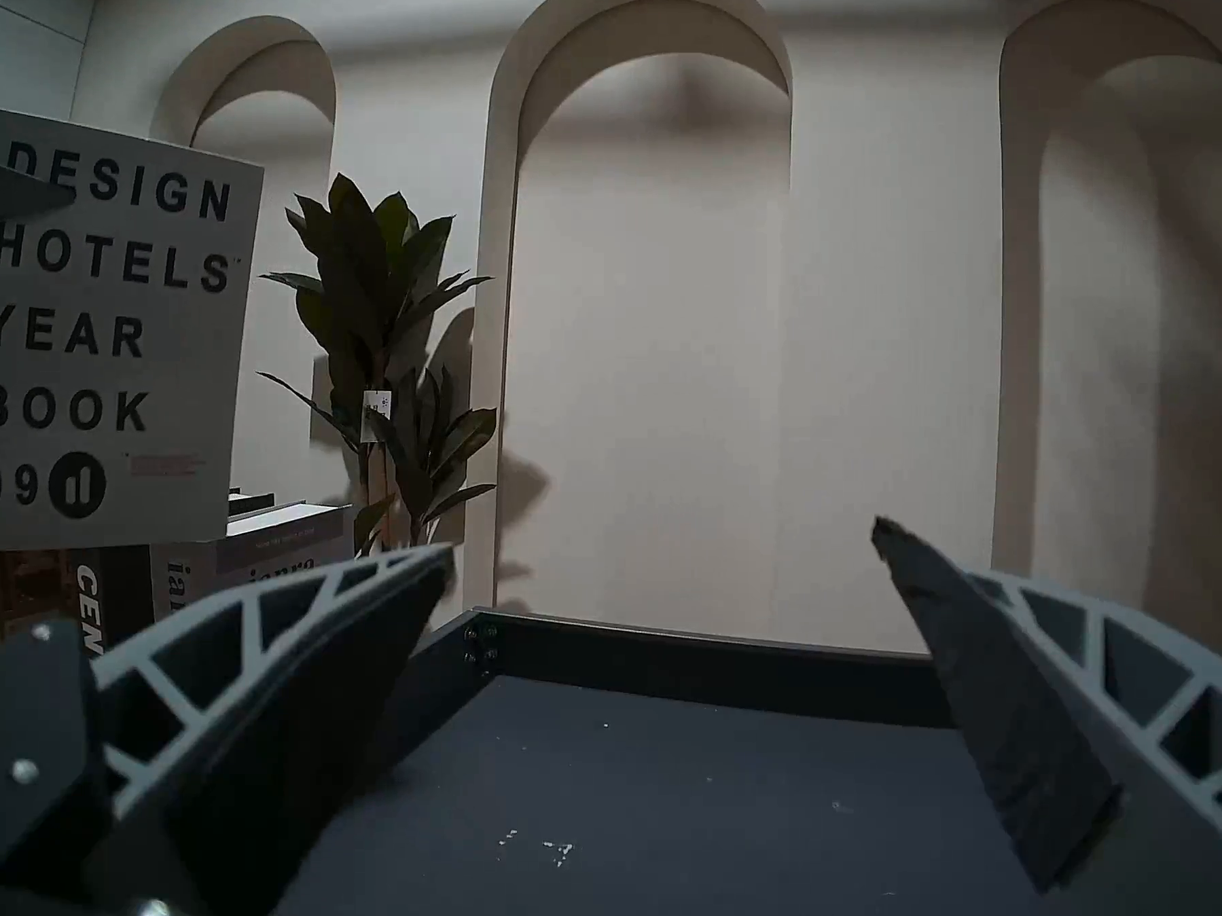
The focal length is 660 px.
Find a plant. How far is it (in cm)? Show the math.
Position in the image: (375, 295)
Edge pixels: (363, 197), (386, 517)
Size in pixels = sqrt((386 - 363)^2 + (517 - 197)^2) = 321 px
True size ≈ 73.7 cm
Depth = focal length * true size / size in pixels = 660 * 73.7 / 321 = 151.5 cm
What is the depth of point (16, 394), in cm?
27.5
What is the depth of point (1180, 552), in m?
1.537
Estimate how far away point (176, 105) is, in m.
2.004
